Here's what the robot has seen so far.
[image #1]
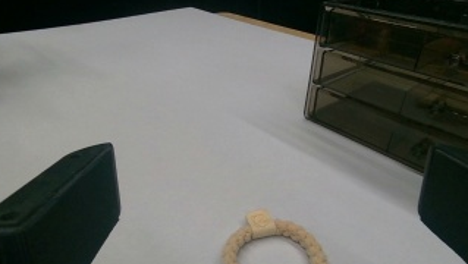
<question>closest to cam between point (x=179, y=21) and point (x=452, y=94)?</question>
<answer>Point (x=452, y=94)</answer>
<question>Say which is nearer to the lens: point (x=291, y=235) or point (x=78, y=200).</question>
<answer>Point (x=78, y=200)</answer>
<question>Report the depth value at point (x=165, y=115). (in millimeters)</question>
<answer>Approx. 306 mm</answer>
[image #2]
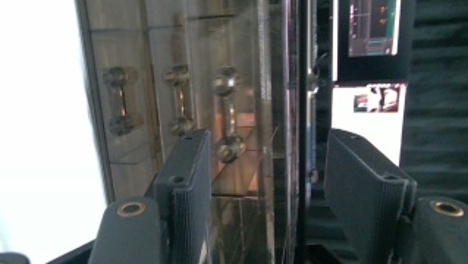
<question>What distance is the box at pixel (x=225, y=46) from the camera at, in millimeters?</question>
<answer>Approx. 132 mm</answer>
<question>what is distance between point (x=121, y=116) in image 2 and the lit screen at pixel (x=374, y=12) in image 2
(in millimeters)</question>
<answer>Approx. 1779 mm</answer>
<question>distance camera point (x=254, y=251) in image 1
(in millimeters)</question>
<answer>Approx. 173 mm</answer>
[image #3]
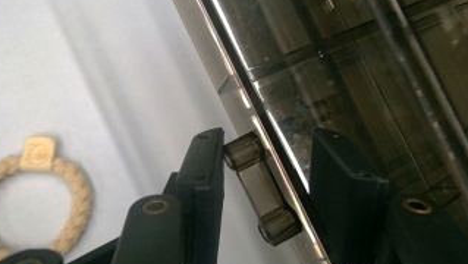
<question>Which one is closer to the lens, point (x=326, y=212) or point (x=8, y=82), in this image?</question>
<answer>Point (x=326, y=212)</answer>
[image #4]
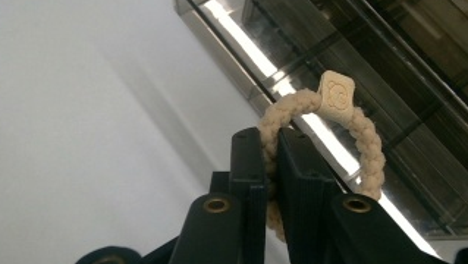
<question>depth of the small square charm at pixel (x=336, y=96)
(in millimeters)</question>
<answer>Approx. 95 mm</answer>
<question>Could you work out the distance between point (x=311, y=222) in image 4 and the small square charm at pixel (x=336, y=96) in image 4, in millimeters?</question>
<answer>Approx. 40 mm</answer>
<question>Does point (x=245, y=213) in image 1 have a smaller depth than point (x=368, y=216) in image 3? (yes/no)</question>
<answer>No</answer>
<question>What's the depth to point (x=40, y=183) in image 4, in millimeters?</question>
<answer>Approx. 224 mm</answer>
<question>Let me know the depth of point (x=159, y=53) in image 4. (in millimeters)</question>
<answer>Approx. 270 mm</answer>
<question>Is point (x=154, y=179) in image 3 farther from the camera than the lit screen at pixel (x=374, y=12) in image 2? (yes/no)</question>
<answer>No</answer>
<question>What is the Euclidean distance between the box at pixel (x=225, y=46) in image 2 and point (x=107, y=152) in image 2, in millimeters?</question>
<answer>Approx. 90 mm</answer>
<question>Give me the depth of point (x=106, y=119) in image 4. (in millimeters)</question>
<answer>Approx. 245 mm</answer>
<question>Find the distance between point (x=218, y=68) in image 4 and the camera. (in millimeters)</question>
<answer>Approx. 272 mm</answer>
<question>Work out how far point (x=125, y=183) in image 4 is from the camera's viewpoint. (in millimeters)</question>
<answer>Approx. 231 mm</answer>
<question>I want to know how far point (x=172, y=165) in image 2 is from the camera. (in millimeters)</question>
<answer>Approx. 84 mm</answer>
